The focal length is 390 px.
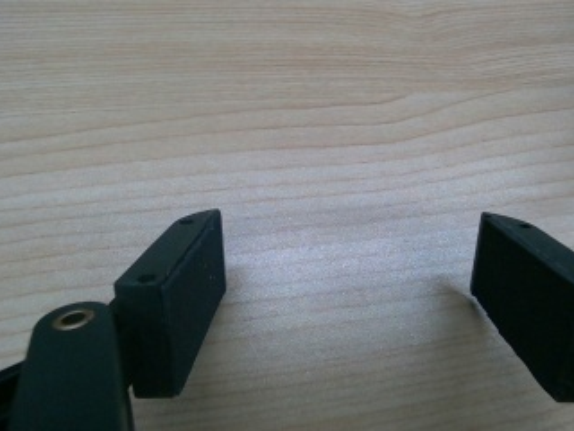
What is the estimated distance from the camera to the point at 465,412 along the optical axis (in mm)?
92

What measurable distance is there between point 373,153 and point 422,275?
0.147ft

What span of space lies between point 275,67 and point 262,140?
0.120 feet

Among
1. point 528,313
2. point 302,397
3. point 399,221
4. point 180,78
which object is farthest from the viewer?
point 180,78

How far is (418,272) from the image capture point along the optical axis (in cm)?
11.0

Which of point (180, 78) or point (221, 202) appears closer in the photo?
point (221, 202)

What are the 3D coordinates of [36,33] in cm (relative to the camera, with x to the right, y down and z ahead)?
(-10.0, -7.3, 16.2)

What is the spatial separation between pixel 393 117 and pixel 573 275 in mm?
88

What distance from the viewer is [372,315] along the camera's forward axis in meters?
0.105

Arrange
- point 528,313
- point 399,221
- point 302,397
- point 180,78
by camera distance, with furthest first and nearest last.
point 180,78 → point 399,221 → point 302,397 → point 528,313

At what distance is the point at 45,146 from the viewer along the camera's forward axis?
0.134 metres

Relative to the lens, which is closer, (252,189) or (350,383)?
(350,383)

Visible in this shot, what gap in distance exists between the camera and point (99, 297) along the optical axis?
0.109 meters

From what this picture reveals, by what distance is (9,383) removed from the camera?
6.3cm

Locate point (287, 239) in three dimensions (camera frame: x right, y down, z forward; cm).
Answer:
(0.0, 0.7, 11.6)

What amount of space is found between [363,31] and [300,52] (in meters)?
0.030

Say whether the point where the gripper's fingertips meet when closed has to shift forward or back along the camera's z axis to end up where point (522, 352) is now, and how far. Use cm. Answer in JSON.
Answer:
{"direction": "back", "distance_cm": 3.8}

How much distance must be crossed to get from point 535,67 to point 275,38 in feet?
0.350

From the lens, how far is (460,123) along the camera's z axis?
0.137 m

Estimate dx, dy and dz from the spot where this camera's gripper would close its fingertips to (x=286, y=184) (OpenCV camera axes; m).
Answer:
(-0.017, -0.018, 0.013)

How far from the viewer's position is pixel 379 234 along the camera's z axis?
4.58 inches

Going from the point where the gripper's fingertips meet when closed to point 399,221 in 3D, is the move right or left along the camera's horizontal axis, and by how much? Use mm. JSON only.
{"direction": "right", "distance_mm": 18}

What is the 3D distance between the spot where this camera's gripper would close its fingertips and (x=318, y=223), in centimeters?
1.1

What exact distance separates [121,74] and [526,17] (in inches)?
6.88

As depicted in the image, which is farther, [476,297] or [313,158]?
[313,158]

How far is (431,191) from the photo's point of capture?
0.404 feet

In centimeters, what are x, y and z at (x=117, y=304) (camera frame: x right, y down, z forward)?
(-2.8, 1.5, 6.7)
